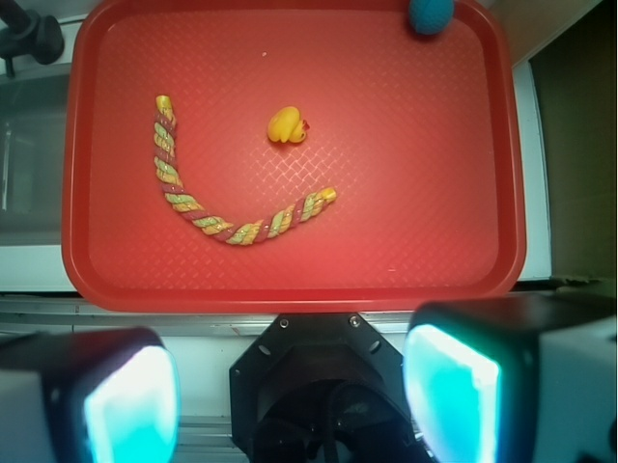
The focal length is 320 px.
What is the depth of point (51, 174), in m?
0.296
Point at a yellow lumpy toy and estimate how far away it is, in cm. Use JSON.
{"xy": [287, 126], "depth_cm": 27.4}
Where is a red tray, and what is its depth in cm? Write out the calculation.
Pixel: (87, 259)
Opposite edges: (65, 156), (519, 156)
Span in pixels = 519 - 65 = 454 px
True span ≈ 41.9 cm
Depth = focal length × true span / span in pixels = 320 × 41.9 / 454 = 29.5 cm
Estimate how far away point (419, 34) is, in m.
0.302
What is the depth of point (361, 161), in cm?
29.4
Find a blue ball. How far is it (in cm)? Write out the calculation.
Pixel: (430, 14)
Opposite edges: (409, 18), (452, 18)
Span in pixels = 452 - 409 = 43 px
True span ≈ 3.9 cm
Depth = focal length × true span / span in pixels = 320 × 3.9 / 43 = 29.0 cm
